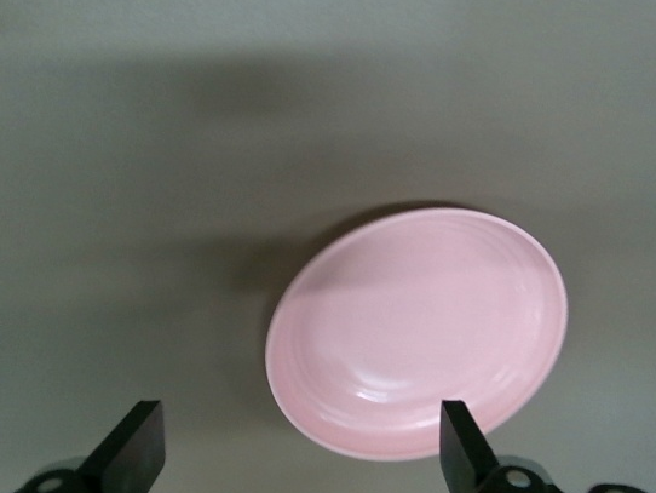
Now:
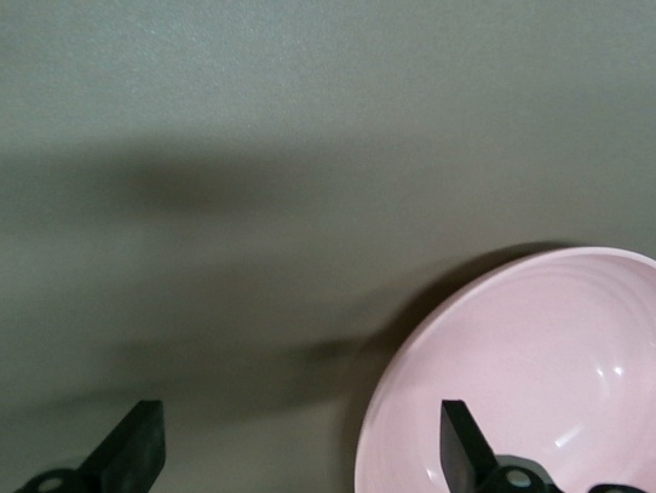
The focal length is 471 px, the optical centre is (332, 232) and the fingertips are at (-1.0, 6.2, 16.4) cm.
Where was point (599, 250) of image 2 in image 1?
[484, 215]
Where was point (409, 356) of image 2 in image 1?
[314, 270]
